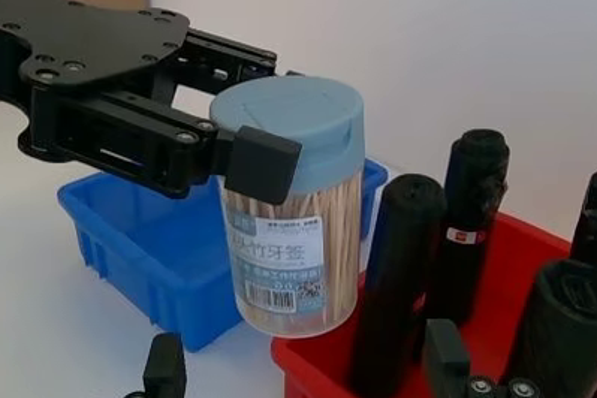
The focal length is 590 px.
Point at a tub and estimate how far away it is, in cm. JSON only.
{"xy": [294, 211], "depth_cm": 18.0}
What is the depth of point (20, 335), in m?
0.442
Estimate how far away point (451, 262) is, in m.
0.438
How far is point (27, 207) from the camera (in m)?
0.583
